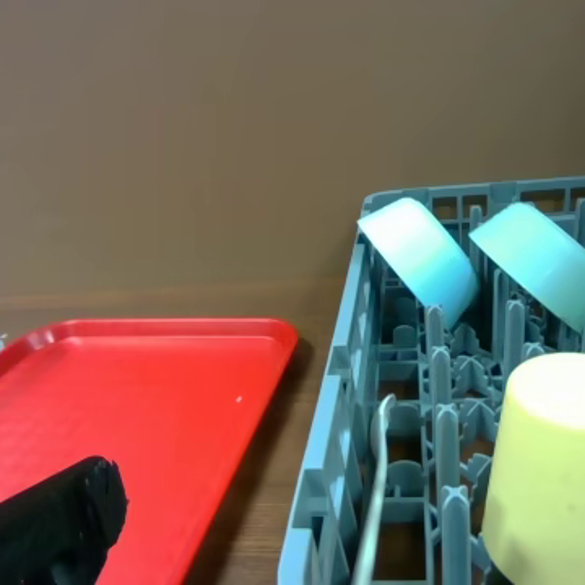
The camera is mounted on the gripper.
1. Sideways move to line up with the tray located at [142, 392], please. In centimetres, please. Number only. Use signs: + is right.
-19.6
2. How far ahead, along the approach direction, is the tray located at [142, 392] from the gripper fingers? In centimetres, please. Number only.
30.3
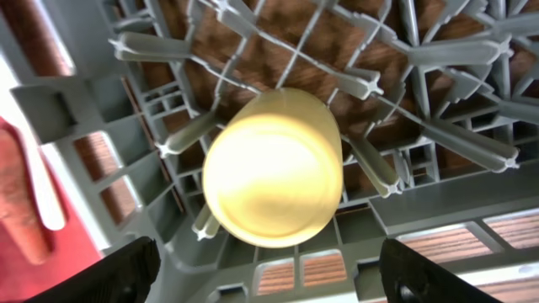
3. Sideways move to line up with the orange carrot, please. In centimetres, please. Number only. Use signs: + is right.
-23.4
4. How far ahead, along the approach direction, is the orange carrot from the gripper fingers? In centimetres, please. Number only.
13.3
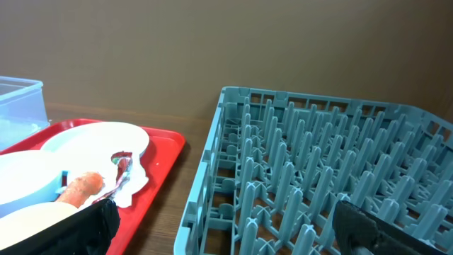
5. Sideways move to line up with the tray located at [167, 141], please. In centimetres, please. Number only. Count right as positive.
-12.7
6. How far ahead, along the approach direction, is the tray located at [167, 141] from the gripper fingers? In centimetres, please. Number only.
37.3
